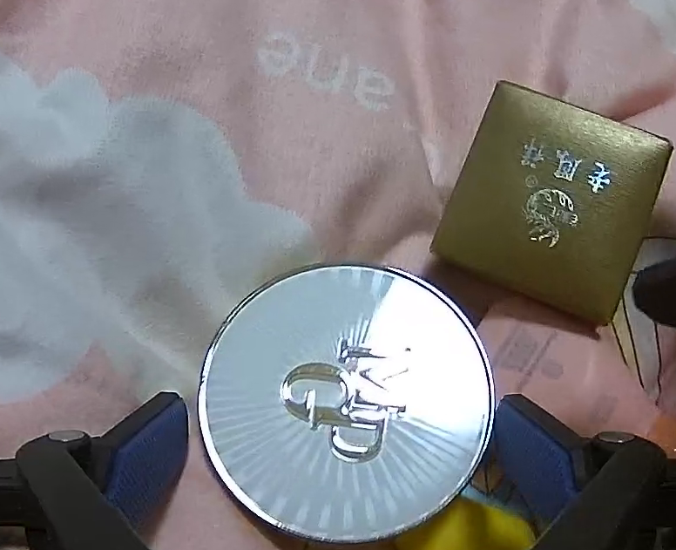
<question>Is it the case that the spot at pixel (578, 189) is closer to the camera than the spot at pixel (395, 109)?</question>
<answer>Yes.</answer>
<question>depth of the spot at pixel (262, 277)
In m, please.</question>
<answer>0.183 m.</answer>
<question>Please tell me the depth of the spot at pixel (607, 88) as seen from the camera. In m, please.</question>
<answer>0.225 m.</answer>
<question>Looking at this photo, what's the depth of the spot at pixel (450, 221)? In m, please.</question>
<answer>0.193 m.</answer>
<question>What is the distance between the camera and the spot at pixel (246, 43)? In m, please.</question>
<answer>0.203 m.</answer>
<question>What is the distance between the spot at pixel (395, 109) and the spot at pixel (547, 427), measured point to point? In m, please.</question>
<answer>0.131 m.</answer>
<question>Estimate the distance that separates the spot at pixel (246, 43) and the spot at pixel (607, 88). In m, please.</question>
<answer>0.134 m.</answer>
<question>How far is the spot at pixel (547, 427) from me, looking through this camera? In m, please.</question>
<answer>0.120 m.</answer>
